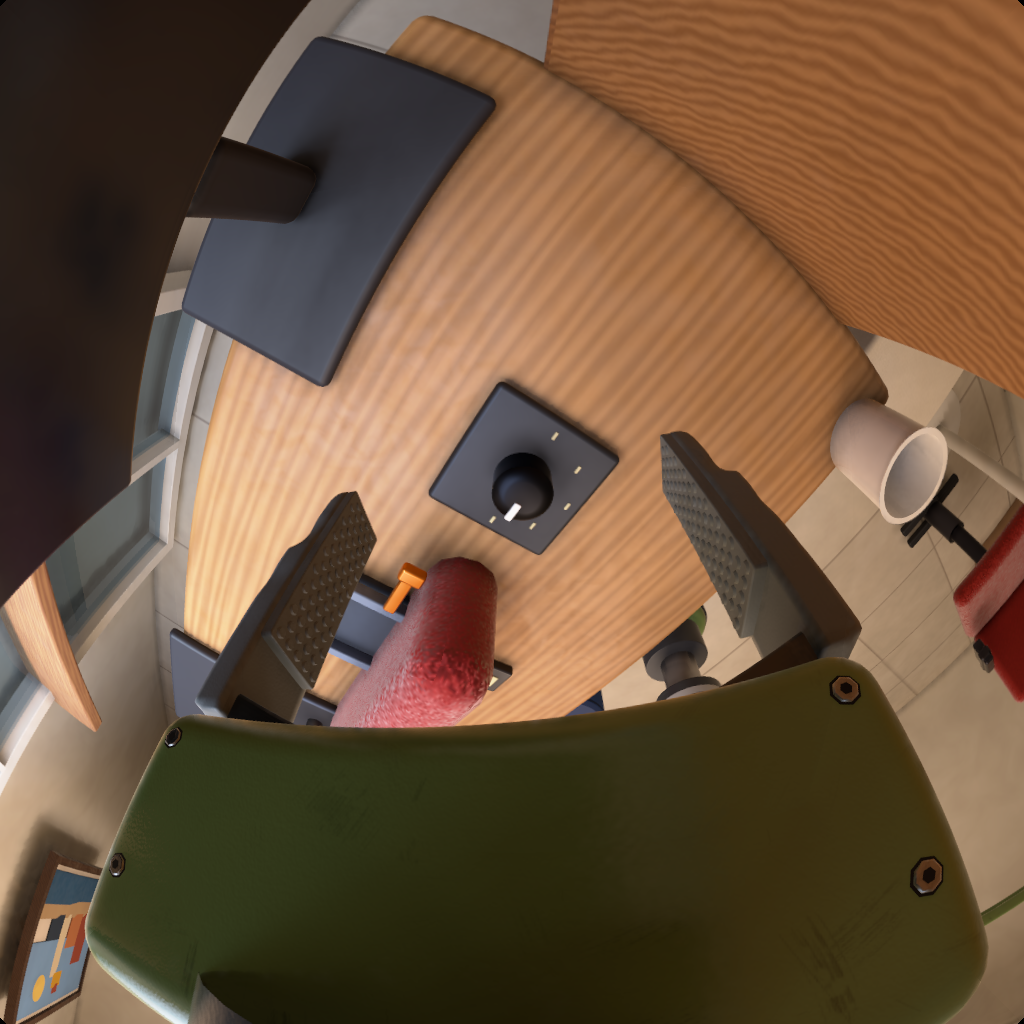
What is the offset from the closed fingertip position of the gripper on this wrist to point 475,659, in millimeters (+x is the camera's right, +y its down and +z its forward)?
(-29, 130, 201)

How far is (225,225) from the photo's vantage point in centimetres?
25.2

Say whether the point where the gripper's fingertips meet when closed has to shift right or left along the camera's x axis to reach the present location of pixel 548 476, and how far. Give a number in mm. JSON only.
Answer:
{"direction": "right", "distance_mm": 31}

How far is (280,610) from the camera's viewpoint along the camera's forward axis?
9.4 cm

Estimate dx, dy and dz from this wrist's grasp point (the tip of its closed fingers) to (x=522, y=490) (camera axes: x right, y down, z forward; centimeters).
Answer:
(1.0, -1.0, 20.7)

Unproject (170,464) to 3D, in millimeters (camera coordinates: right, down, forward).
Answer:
(-1098, -153, 1088)

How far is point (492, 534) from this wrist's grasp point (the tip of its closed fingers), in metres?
0.288

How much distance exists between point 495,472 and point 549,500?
0.052 meters

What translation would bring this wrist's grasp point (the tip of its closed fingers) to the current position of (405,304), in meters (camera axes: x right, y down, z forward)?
(-0.085, -0.160, 0.170)

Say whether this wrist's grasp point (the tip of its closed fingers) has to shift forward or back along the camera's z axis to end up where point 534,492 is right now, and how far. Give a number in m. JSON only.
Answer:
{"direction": "forward", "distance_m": 0.208}

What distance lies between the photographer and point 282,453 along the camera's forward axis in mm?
385

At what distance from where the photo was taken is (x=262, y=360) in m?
0.336

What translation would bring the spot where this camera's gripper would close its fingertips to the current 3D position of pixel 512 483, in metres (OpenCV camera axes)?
(0.002, -0.016, 0.204)

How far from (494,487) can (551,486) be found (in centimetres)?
4.7

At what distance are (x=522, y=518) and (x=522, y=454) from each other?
55 millimetres

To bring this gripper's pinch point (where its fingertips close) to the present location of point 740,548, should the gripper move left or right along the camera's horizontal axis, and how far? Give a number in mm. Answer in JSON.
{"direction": "right", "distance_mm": 48}

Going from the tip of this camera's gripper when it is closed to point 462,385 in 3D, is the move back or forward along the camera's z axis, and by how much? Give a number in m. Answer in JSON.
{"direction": "forward", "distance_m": 0.207}

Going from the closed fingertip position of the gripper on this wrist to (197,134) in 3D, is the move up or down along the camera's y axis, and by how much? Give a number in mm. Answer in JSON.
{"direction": "up", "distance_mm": 161}

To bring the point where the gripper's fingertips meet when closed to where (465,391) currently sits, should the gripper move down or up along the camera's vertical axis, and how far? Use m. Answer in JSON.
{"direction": "up", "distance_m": 0.095}

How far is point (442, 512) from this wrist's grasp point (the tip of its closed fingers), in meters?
0.281
